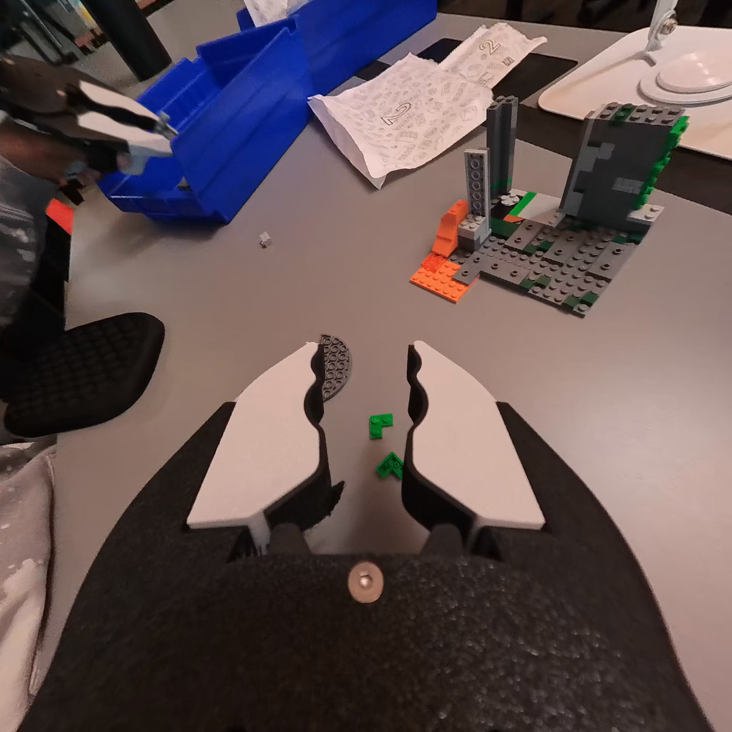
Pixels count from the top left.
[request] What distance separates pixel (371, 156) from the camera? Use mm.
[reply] The distance from the camera to pixel (371, 156) is 344 millimeters.
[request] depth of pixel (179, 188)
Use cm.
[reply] Seen from the camera, pixel (179, 188) lies at a depth of 46.2 centimeters.
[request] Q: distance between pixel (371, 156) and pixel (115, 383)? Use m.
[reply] From pixel (371, 156) to pixel (115, 383) it is 0.354 meters.
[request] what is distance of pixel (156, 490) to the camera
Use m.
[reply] Relative to the camera, pixel (156, 490) sits at a depth of 0.068 meters.
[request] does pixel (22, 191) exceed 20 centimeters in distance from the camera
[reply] yes
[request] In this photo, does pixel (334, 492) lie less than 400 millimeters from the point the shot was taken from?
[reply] yes
